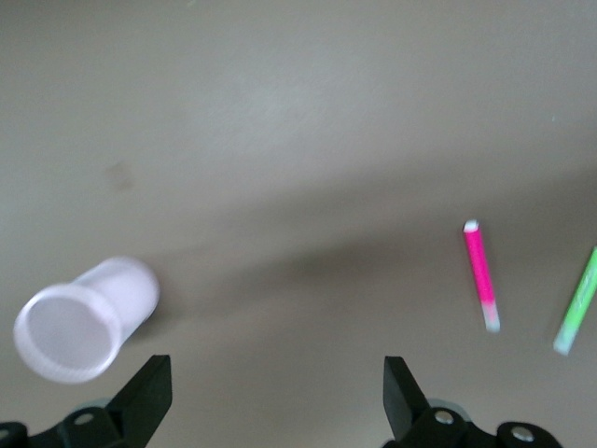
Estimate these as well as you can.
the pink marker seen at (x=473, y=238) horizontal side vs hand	right
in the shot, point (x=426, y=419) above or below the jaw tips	below
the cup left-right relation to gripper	left
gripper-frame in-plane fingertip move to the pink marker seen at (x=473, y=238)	19.8 cm to the right, 3.0 cm up
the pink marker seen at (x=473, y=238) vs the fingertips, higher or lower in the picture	higher
